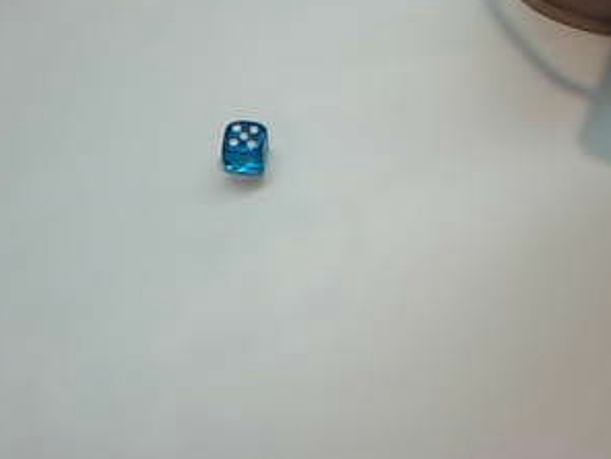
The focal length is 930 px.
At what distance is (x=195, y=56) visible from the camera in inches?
11.32

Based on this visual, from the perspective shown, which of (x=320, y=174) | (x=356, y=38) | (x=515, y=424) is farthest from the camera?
(x=356, y=38)

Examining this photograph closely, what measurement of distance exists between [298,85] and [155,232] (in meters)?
0.063

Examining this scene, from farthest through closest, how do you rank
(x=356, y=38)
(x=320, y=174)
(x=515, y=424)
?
(x=356, y=38)
(x=320, y=174)
(x=515, y=424)

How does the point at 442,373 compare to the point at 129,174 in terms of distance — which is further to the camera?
the point at 129,174

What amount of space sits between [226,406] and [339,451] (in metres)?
0.030

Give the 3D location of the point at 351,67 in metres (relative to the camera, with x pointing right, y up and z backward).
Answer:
(0.014, 0.050, -0.285)

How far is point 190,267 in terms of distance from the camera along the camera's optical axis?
0.831 feet

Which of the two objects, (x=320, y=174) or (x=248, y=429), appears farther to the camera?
(x=320, y=174)

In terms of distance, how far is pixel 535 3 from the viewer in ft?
0.970

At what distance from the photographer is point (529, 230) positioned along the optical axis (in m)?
0.257

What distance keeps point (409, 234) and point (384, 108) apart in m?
0.043

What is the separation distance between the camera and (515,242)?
0.838ft

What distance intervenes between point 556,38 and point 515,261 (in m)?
0.082

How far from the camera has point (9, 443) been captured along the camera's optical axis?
232 mm

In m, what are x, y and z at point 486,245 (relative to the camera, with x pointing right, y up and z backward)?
(0.049, -0.004, -0.255)

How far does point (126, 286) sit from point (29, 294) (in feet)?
0.081

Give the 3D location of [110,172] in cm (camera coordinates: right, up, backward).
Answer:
(-5.5, 1.6, -26.8)

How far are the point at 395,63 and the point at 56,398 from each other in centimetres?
13.7

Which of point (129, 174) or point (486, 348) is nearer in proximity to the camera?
point (486, 348)

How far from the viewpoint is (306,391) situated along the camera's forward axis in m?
0.236

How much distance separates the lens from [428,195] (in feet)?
0.863

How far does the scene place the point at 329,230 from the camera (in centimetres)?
25.8
